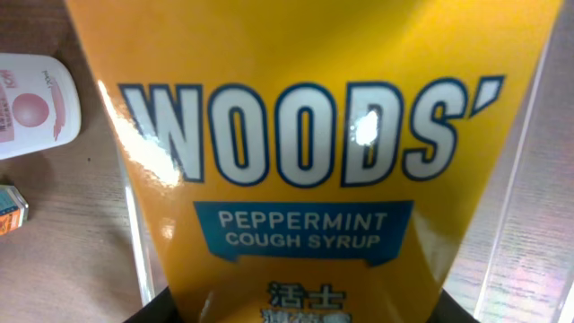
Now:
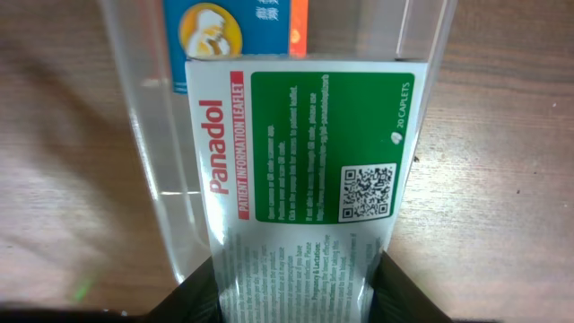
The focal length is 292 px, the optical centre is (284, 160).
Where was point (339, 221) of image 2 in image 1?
moved
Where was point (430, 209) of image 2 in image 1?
out of view
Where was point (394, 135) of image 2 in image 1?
moved
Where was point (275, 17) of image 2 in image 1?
out of view
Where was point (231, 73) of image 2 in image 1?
moved
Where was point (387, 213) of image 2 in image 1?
moved
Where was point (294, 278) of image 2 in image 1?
out of view
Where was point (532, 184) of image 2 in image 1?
out of view
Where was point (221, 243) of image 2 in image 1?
moved
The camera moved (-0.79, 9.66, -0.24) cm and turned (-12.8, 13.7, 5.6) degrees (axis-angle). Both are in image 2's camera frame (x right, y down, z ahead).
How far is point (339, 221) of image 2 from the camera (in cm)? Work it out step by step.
In image 1: it moved, so can't triangulate
Depth ≈ 7.2 cm
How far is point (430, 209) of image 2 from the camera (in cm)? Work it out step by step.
In image 1: out of view, so can't triangulate
Depth ≈ 28.5 cm
